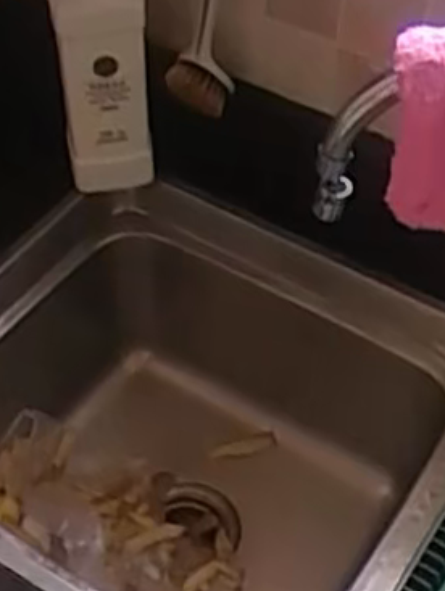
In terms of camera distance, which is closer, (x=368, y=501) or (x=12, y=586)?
(x=12, y=586)

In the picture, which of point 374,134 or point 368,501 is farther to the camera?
point 368,501

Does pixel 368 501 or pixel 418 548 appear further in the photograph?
pixel 368 501

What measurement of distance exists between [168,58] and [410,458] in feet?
1.489

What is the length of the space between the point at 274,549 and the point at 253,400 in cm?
16.3

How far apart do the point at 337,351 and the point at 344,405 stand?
0.066 meters

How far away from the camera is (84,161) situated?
97.3cm

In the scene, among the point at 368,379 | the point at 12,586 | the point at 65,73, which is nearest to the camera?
the point at 12,586

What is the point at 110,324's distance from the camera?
1146mm

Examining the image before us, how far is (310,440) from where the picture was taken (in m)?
1.081

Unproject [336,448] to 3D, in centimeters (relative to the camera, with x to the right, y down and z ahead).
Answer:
(12.0, 16.1, 107.1)

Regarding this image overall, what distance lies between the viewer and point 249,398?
43.39 inches

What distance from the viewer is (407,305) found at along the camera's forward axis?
93.8 cm

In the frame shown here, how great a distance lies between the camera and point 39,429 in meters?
1.049

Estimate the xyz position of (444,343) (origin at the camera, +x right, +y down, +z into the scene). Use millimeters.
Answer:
(201, 44, 928)

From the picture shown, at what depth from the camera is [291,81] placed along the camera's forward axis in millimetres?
931

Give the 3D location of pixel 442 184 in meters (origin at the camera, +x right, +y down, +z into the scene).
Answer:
(0.138, -0.069, 0.647)

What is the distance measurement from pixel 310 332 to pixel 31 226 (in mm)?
288

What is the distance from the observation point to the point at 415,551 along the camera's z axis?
81.2 cm

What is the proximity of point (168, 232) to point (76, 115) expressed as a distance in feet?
0.520

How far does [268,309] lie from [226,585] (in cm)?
27.5

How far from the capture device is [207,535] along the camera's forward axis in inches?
41.97

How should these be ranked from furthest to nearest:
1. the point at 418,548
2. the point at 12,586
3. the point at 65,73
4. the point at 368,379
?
the point at 368,379, the point at 65,73, the point at 418,548, the point at 12,586
